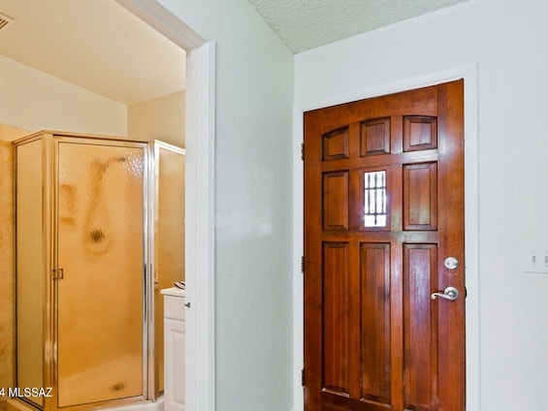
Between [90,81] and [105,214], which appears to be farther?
[90,81]

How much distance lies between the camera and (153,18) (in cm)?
125

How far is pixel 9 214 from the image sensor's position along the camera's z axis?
242cm

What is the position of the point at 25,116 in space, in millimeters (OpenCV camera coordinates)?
(-1884, -674, 2700)

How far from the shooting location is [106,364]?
2.46m

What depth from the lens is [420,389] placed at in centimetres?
177

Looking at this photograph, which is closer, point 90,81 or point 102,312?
point 102,312

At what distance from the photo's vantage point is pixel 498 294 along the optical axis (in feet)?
5.27

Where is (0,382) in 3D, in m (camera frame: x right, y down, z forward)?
(-1.83, 1.19, 2.39)

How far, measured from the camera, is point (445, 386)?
171cm

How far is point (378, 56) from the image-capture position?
6.47 feet

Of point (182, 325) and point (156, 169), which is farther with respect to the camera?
point (156, 169)

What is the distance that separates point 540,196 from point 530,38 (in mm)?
719

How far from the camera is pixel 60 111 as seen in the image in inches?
116

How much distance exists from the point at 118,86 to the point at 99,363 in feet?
7.20

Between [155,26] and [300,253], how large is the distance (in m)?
1.44

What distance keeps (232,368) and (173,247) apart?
1401mm

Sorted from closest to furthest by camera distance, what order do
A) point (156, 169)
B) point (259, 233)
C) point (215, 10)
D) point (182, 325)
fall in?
point (215, 10) → point (259, 233) → point (182, 325) → point (156, 169)

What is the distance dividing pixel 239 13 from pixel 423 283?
1.63 metres

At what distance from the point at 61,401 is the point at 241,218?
182 centimetres

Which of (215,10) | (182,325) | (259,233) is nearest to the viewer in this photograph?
(215,10)

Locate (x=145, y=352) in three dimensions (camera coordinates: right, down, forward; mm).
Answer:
(-924, 1053, 2536)

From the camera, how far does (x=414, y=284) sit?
71.5 inches
